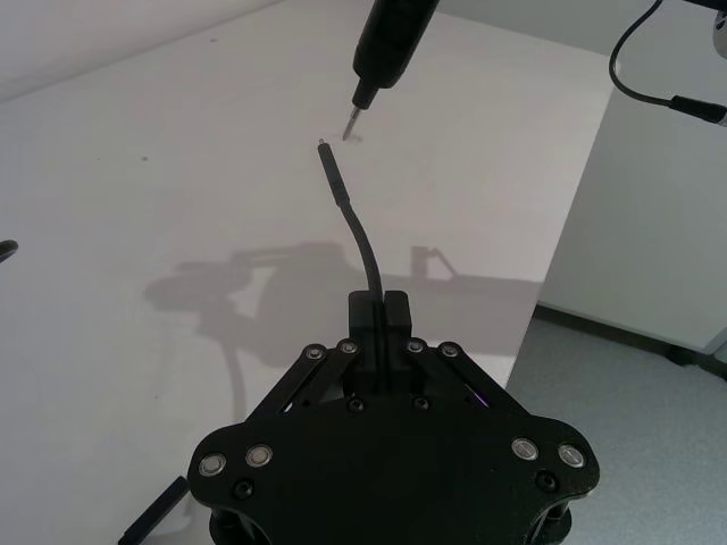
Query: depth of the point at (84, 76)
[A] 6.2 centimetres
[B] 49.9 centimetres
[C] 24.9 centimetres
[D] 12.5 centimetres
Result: [B] 49.9 centimetres
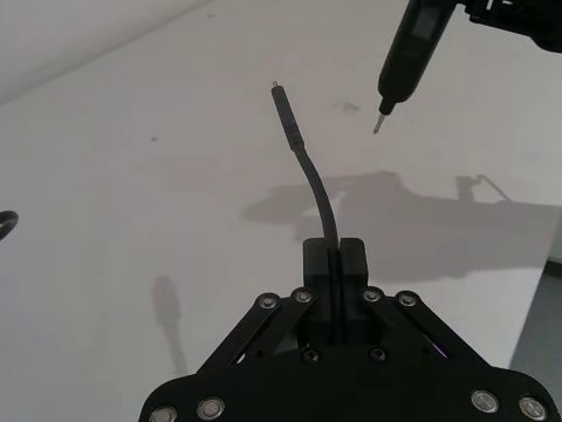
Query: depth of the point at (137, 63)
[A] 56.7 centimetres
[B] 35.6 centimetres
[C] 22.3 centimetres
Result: [A] 56.7 centimetres
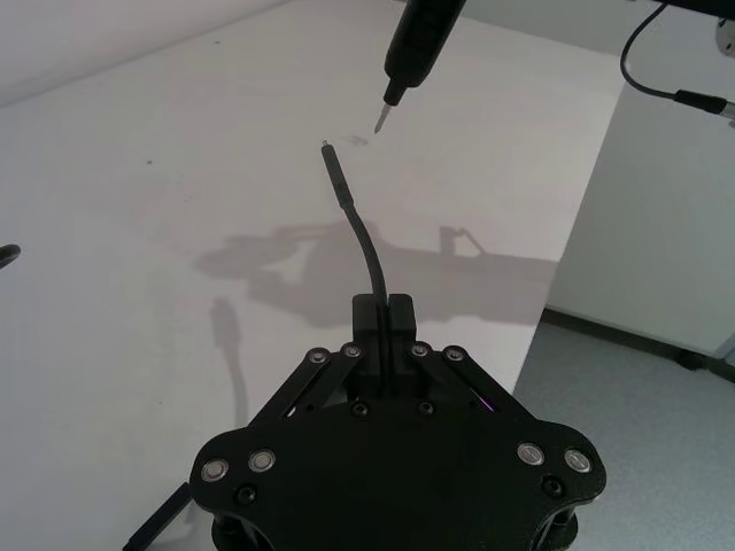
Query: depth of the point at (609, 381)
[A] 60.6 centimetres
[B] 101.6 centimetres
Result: [B] 101.6 centimetres
